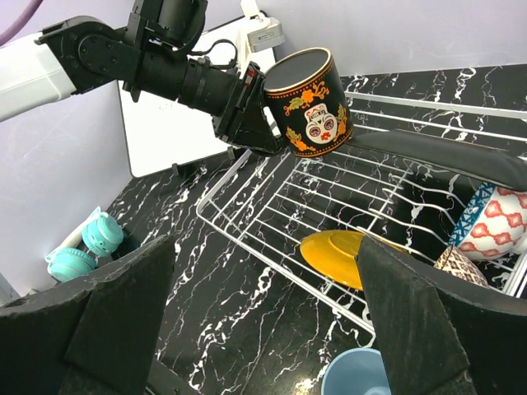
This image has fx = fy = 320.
Q: If the goal is alignment with the black-orange mug near (306,102), is the correct sideways move for the gripper right or left?
A: Right
Q: is the robot's hand on the left or right of the pale blue cup near (356,374) in this shot?
A: Left
Q: For moving the yellow plate near (330,251) to the black-orange mug near (306,102), state the direction in the image: up or down.
A: Up
Q: Sideways direction to move the gripper away from the yellow plate near (330,251)?
A: Left
Q: Vertically in the image, from the pale blue cup near (356,374) to the black-orange mug near (306,102): up or down?
A: Up
